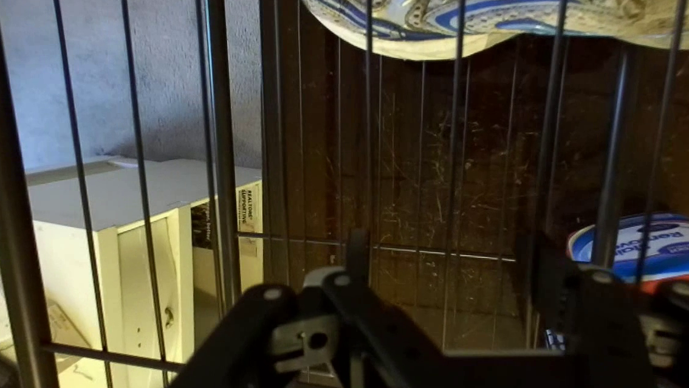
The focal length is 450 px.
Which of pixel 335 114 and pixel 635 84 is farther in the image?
pixel 335 114

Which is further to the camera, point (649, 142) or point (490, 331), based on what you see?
point (490, 331)

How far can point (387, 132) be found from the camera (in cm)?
46.3

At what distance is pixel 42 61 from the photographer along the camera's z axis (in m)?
1.510

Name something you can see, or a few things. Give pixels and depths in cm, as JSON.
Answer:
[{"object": "rack", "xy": [9, 177], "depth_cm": 19.6}]

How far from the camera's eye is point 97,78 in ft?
4.792

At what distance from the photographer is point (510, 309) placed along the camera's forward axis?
1.543 feet

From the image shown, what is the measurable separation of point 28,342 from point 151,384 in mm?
809

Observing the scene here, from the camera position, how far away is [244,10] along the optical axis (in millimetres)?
1178

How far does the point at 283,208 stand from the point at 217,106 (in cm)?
18.4

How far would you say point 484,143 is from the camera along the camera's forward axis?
43.8 centimetres

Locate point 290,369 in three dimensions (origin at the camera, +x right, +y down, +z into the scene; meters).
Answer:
(-0.014, 0.046, 0.117)

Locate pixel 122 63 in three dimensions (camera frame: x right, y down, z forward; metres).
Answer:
(-0.686, -0.404, 1.417)

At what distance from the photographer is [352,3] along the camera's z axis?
25.8 cm

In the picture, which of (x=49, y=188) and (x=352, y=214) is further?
(x=49, y=188)

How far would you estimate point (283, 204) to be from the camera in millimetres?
507

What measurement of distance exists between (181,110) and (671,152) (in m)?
1.289

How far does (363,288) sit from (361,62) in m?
0.373
